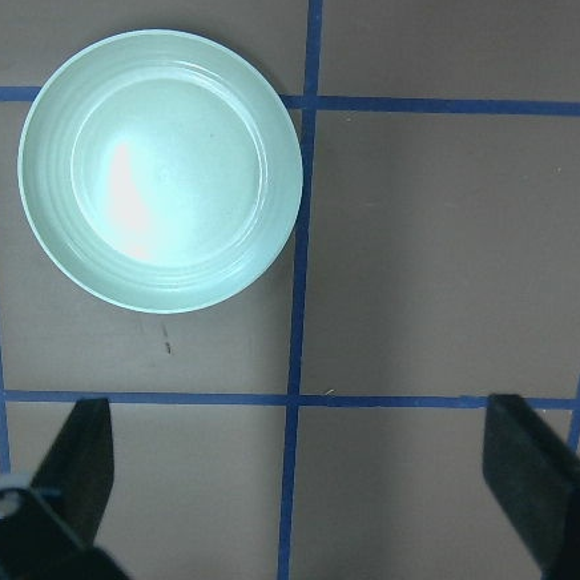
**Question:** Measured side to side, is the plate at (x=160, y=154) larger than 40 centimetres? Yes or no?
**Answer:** no

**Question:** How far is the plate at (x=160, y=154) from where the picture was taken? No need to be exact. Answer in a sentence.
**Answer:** The plate at (x=160, y=154) lies at roughly 45 centimetres from the camera.

